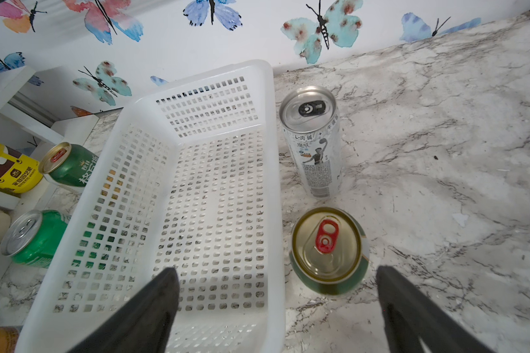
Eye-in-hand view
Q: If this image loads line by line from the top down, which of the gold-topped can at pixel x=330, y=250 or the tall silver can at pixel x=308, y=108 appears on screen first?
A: The tall silver can
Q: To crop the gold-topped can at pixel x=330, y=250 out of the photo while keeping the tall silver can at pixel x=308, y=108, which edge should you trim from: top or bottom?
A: Bottom
